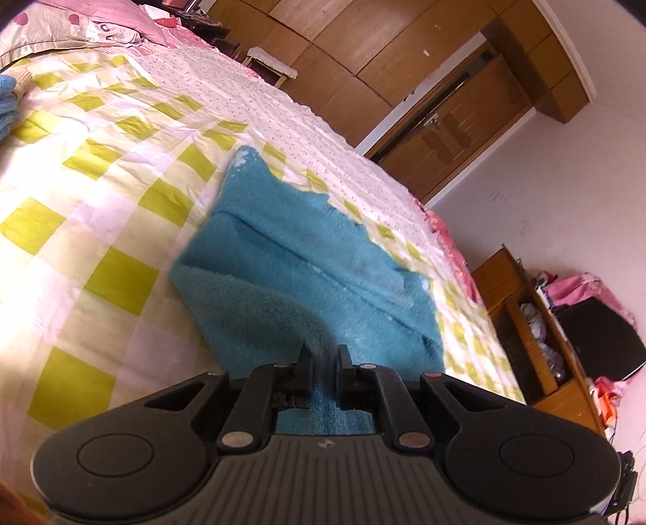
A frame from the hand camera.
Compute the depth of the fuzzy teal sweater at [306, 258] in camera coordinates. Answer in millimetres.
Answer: The camera is 371mm from the fuzzy teal sweater at [306, 258].
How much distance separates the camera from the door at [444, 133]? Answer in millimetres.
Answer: Maybe 2550mm.
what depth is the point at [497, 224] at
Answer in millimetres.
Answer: Close to 2371mm.
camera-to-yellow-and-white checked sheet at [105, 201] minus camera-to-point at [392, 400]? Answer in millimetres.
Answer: The gap is 152mm.
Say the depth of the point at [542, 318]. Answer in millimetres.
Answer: Its depth is about 1281mm.
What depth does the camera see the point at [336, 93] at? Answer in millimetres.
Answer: 1984mm, roughly.
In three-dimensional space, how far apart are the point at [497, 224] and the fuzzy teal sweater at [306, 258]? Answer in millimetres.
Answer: About 2594mm apart.
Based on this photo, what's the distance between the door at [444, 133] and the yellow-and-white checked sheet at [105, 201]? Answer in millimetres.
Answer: I'd say 3033mm.
